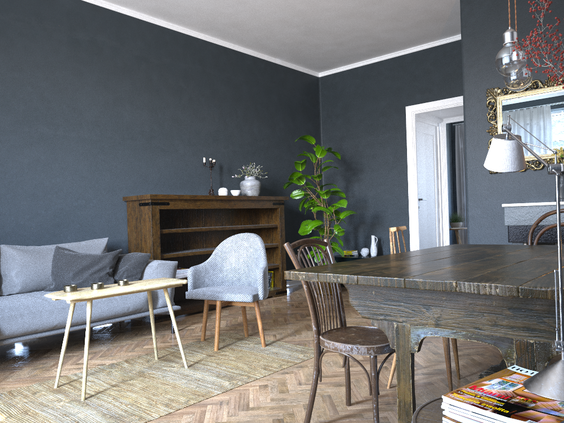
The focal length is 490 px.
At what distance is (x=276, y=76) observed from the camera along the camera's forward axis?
6403 millimetres

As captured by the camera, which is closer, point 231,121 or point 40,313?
point 40,313

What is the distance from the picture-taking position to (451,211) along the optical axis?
10661mm

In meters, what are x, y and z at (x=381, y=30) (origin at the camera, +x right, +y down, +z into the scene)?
(1.12, -2.13, 5.52)

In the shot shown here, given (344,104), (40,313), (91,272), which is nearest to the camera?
(40,313)

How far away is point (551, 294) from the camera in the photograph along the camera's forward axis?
3.97 ft

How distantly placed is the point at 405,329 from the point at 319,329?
22.1 inches

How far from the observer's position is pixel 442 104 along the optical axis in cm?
587

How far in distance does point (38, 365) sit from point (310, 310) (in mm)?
2116

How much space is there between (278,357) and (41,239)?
231cm

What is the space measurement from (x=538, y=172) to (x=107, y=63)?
4.01 meters

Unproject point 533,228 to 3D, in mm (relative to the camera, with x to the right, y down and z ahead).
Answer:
(1500, 54, 2906)

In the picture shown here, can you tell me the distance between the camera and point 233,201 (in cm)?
519

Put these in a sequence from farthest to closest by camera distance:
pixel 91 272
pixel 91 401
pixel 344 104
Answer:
pixel 344 104 → pixel 91 272 → pixel 91 401

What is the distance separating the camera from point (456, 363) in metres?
2.67

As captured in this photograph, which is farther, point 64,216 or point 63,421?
point 64,216

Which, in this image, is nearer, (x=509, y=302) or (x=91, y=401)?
(x=509, y=302)

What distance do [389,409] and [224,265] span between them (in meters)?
1.86

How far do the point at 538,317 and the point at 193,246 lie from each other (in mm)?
4209

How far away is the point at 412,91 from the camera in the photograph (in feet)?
20.2

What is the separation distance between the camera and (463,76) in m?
4.60

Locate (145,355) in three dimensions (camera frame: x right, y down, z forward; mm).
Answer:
(-939, 938, 3363)

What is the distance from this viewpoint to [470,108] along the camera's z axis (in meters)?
4.56
